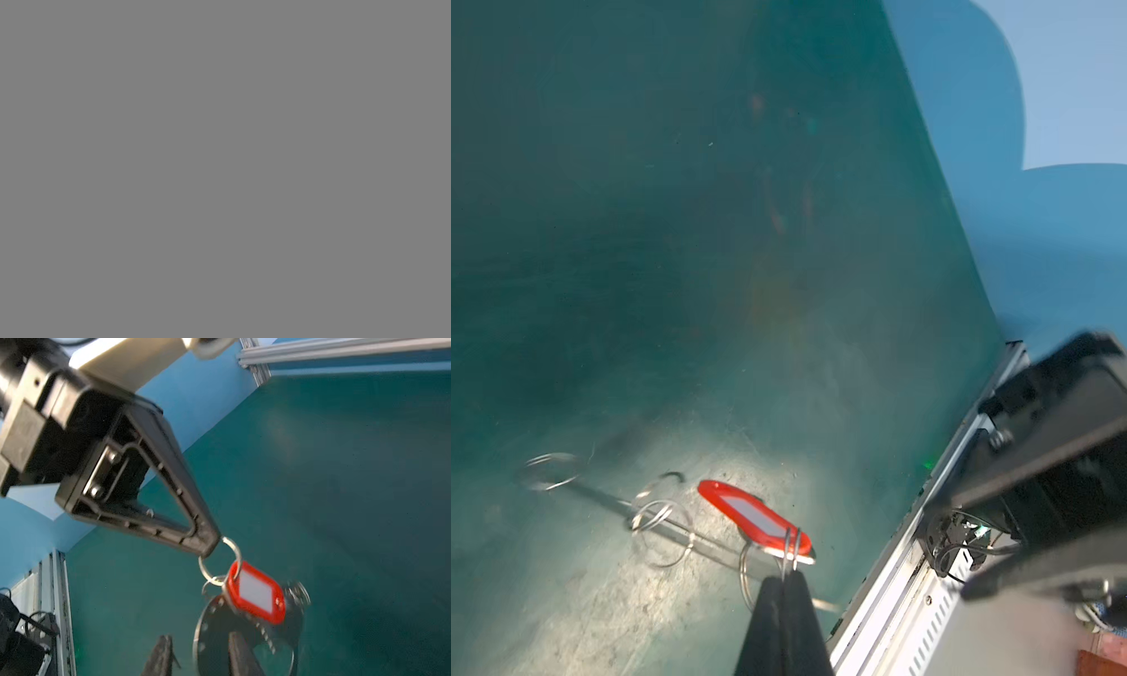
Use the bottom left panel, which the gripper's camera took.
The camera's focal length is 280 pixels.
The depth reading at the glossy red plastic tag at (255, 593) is 146 mm.
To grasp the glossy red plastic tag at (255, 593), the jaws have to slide right.
